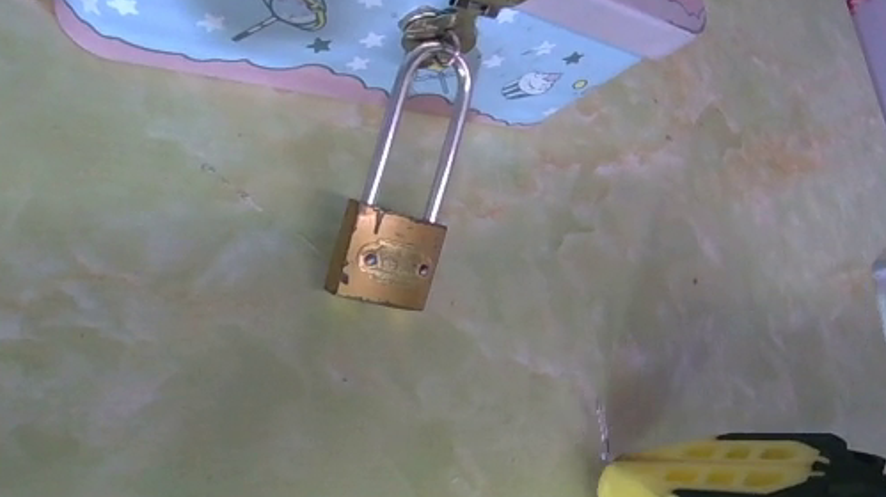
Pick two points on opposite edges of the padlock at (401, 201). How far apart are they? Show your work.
True span ≈ 7.3 cm
Opposite edges: (372, 303), (447, 42)
Span in pixels = sqrt((447 - 372)^2 + (303 - 42)^2) = 272 px
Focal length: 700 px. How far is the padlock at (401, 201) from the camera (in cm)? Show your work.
Depth = focal length * true span / span in pixels = 700 * 7.3 / 272 = 18.8 cm
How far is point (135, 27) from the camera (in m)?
0.163
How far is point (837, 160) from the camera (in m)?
0.468
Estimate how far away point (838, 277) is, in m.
0.416
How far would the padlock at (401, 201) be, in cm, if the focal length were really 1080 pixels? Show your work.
Depth = focal length * true span / span in pixels = 1080 * 7.3 / 272 = 29.0 cm
